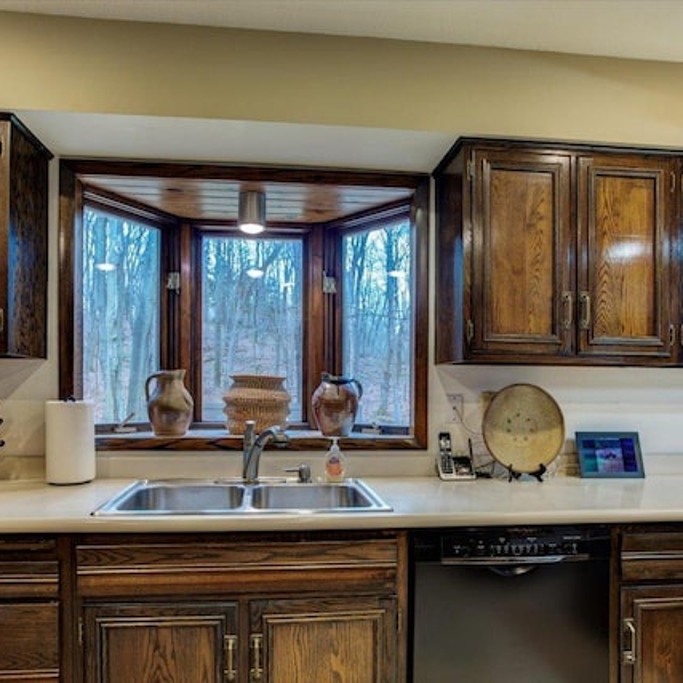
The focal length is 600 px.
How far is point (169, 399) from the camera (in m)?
2.322
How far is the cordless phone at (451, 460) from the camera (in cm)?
229.1
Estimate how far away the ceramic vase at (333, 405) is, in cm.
236.1
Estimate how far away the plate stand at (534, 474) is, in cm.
226.0
